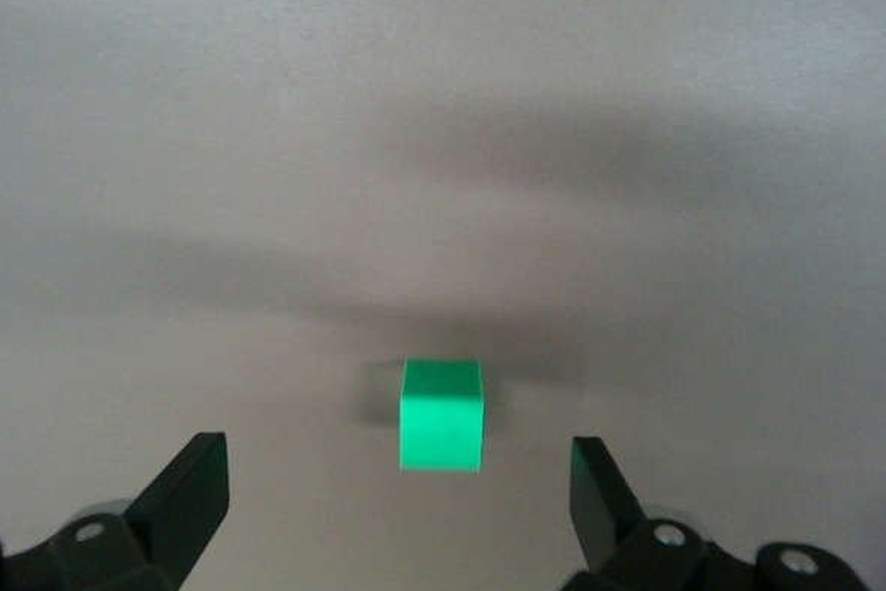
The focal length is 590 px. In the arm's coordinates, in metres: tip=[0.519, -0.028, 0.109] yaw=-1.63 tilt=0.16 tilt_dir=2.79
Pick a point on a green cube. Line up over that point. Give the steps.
Green cube: at (440, 404)
Going straight down, the gripper lands at: (425, 328)
Gap right in the image ≈ 0.010 m
Gap up in the image ≈ -0.009 m
Image right, in the arm's axes = (cos(yaw), sin(yaw)) = (cos(-1.63), sin(-1.63)) = (-0.059, -0.998)
Image up, in the arm's axes = (-sin(yaw), cos(yaw)) = (0.998, -0.059)
Move = gap right × image right + gap up × image up = 0.010 × (-0.059, -0.998) + (-0.009) × (0.998, -0.059) = (-0.010, -0.009) m
Goal = tip + move = (0.519, -0.028) + (-0.010, -0.009) = (0.509, -0.037) m
Distance to move = √((-0.010)² + (-0.009)²) = 0.013 m
Lined up before moving (within 0.02 m)? 0.013 < 0.02, so yes
